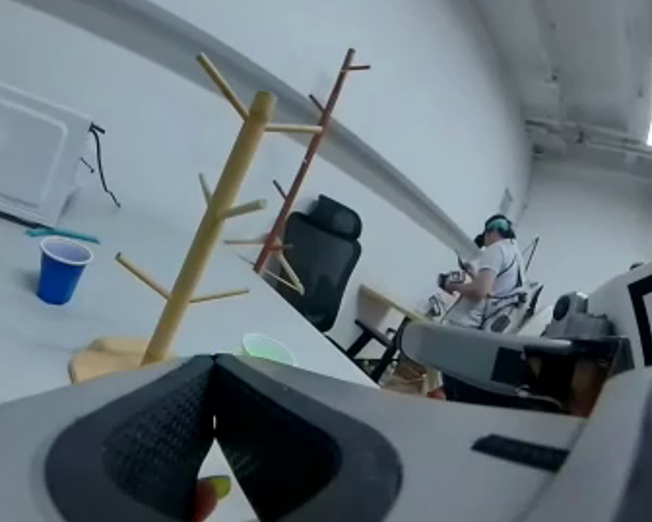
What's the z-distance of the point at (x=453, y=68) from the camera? The point at (x=453, y=68) lies at roughly 1893 mm from the camera.
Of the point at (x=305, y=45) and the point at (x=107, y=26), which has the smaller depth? Looking at the point at (x=305, y=45) and the point at (x=107, y=26), what sits nearer the lens is the point at (x=107, y=26).
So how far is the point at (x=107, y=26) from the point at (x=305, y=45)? The real-world distance between the point at (x=107, y=26) and the point at (x=305, y=45) is approximately 830 mm.
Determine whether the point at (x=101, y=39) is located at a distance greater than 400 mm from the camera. yep
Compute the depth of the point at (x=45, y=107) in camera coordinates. The estimated depth of the point at (x=45, y=107) from the camera is 307 mm.
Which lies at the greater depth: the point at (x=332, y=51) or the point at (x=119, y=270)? Of the point at (x=332, y=51) and the point at (x=119, y=270), the more remote from the camera is the point at (x=332, y=51).
